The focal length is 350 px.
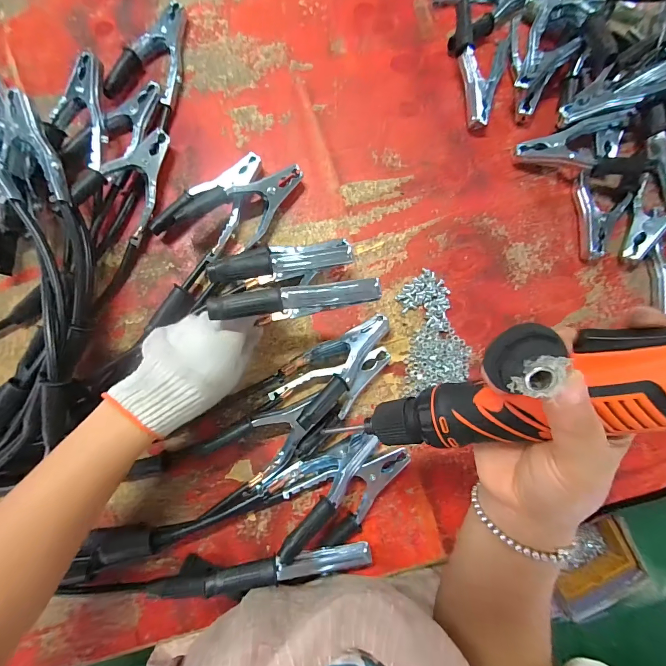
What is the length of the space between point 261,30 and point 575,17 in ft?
1.277

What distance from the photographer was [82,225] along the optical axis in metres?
0.373

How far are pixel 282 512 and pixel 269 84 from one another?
519 mm

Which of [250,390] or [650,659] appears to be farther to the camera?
[650,659]

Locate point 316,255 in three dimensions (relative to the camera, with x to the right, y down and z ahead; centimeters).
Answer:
(-1.7, -8.1, 36.3)

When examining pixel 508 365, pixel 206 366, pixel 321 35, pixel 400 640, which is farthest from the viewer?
pixel 321 35

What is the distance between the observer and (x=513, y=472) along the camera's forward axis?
0.200 meters

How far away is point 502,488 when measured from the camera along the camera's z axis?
0.670 ft

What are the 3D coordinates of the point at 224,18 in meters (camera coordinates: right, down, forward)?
(-0.143, -0.416, 0.458)

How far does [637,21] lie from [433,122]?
33.0 centimetres

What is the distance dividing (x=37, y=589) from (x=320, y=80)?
575 mm

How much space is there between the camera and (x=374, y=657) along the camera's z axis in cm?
21.5

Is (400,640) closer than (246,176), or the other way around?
(400,640)

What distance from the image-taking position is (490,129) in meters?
0.444

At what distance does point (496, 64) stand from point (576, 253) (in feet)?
0.877

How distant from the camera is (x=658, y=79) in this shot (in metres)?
0.399

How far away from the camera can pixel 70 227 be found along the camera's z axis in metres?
0.347

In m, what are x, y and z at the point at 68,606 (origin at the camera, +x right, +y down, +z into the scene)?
(-0.277, 0.287, 0.364)

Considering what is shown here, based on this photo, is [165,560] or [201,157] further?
[201,157]

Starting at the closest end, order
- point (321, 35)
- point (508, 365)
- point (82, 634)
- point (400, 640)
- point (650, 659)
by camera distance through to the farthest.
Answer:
point (508, 365)
point (400, 640)
point (82, 634)
point (321, 35)
point (650, 659)

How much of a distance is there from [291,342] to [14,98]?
14.87 inches

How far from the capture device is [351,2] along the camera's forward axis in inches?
18.44

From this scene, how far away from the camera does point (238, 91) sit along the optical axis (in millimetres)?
443
